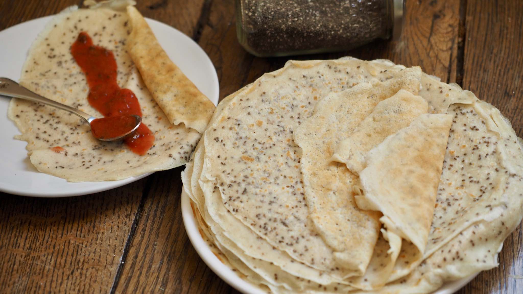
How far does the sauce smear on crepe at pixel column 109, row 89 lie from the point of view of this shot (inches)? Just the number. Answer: 23.9
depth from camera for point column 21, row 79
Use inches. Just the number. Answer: 24.3
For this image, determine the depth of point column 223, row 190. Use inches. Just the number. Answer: 19.7
